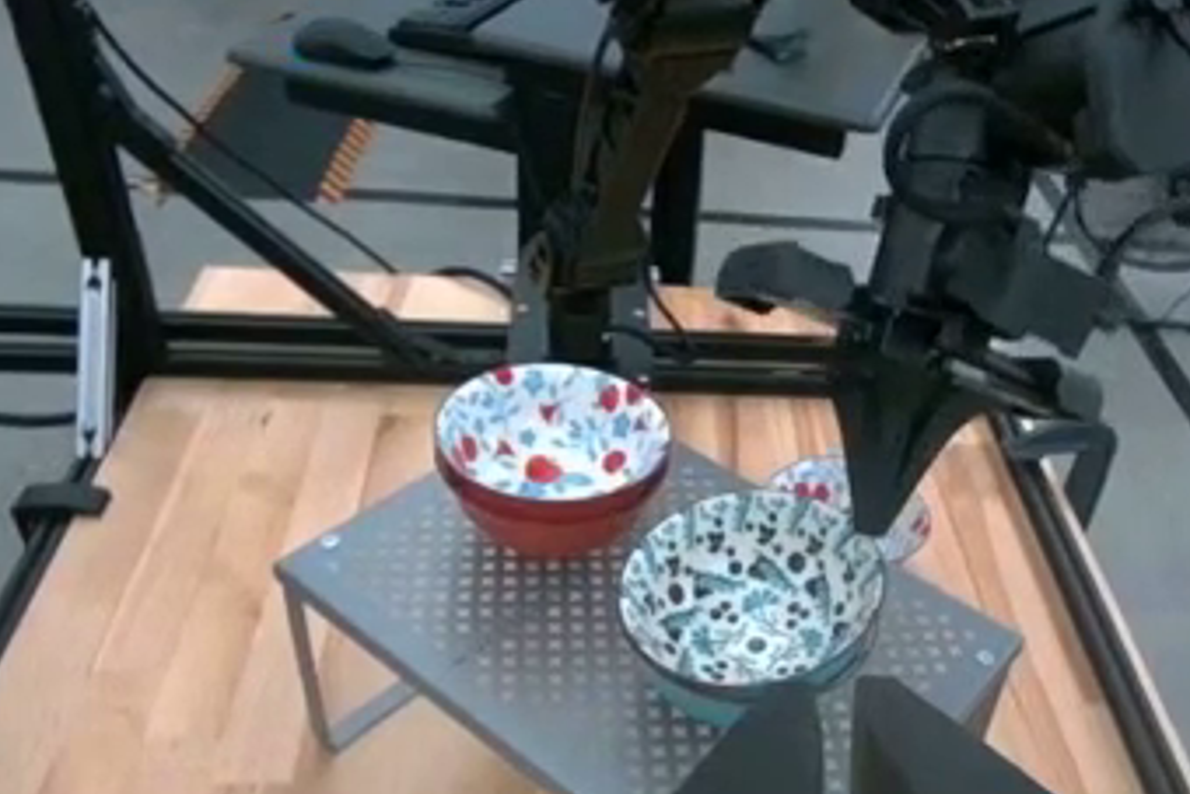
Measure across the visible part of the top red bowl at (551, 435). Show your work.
Physical span: about 11.7 cm
Opposite edges: (435, 438), (670, 438)
Apparent span = 670 - 435 = 235 px
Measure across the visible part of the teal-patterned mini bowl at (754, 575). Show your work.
Physical span: about 11.6 cm
Opposite edges: (633, 644), (878, 549)
Apparent span = sqrt((878 - 633)^2 + (644 - 549)^2) = 263 px
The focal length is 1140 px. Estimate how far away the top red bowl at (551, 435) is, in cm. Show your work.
Distance from the camera = focal length * physical span / apparent span = 1140 * 11.7 / 235 = 56.8 cm
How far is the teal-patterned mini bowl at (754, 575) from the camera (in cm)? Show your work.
Distance from the camera = focal length * physical span / apparent span = 1140 * 11.6 / 263 = 50.3 cm
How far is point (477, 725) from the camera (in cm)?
52.2
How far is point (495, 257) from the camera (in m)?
2.739
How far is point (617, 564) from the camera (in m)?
0.600
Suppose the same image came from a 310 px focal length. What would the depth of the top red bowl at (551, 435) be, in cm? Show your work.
Distance from the camera = focal length * physical span / apparent span = 310 * 11.7 / 235 = 15.4 cm
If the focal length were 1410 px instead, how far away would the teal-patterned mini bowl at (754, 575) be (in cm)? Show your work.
Distance from the camera = focal length * physical span / apparent span = 1410 * 11.6 / 263 = 62.2 cm
